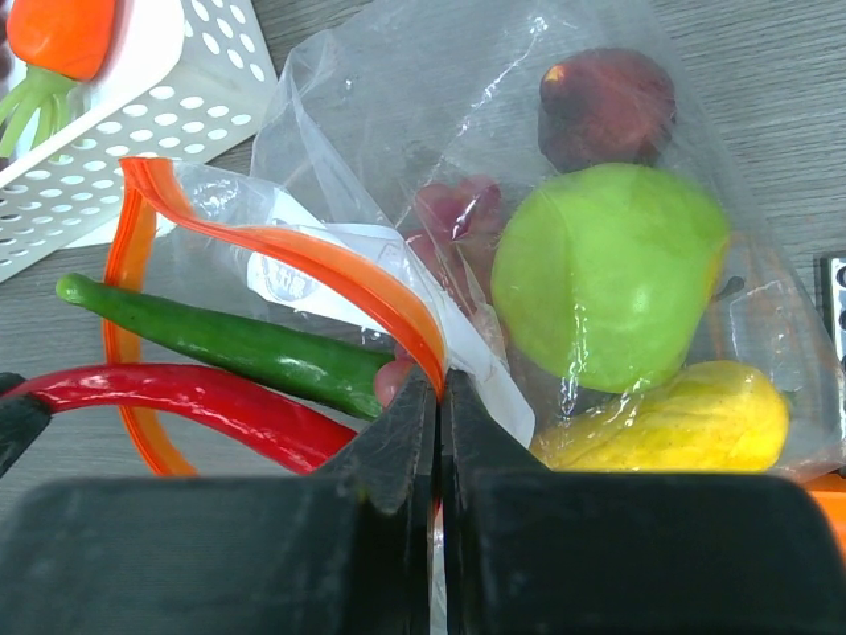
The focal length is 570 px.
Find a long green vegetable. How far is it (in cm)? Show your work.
Location: (304, 364)
Edges: (214, 366), (228, 313)
Apparent size = √((228 - 214)² + (366 - 313)²) = 55 px
True size ≈ 1.7 cm
Depth = focal length · true size / apparent size = 570 · 1.7 / 55 = 17.6 cm
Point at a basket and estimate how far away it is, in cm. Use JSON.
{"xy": [180, 95], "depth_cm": 22.5}
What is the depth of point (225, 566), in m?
0.032
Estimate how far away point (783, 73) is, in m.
0.214
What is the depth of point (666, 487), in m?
0.035
